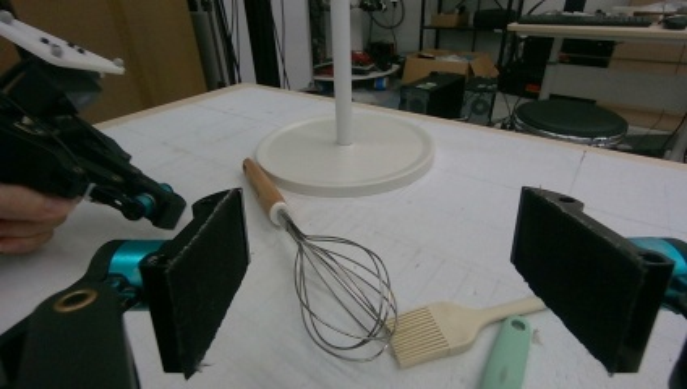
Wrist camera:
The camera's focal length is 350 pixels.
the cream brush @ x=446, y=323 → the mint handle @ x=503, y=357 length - 3 centimeters
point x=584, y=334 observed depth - 8 centimeters
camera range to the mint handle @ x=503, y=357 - 18 centimeters
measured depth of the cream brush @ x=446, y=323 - 20 centimeters
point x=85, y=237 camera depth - 30 centimeters
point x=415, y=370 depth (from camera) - 18 centimeters
